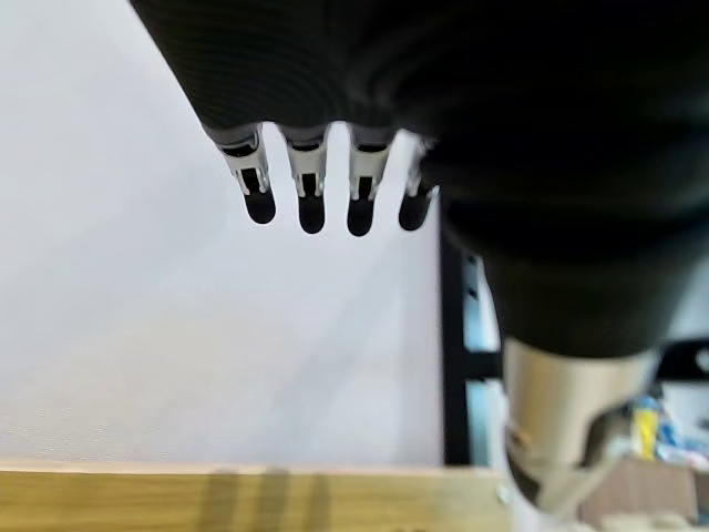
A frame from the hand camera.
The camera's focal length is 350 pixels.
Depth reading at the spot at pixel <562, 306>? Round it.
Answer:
It's 7 cm away.
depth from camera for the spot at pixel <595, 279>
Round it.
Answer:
Looks like 6 cm.
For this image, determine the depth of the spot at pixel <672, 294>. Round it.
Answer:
Its depth is about 7 cm.
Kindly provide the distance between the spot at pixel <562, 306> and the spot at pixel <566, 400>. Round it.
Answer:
I'd say 4 cm.
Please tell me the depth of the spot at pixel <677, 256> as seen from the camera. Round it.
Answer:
It's about 6 cm away.
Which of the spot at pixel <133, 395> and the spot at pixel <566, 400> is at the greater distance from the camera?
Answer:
The spot at pixel <133, 395>.
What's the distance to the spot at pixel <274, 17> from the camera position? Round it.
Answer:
That's 6 cm.
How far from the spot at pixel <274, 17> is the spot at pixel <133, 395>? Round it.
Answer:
15 cm or so.
